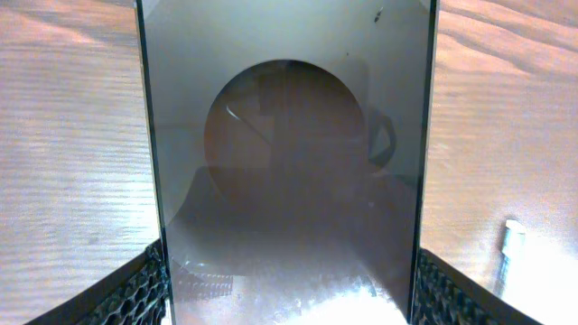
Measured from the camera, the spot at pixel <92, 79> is 6.2 in away.
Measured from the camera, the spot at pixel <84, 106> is 6.3 in away.
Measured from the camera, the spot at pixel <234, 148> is 3.3 in away.
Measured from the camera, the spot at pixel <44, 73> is 6.0 in away.
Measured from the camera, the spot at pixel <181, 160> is 3.4 in away.
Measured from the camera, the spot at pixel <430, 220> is 8.9 in away.
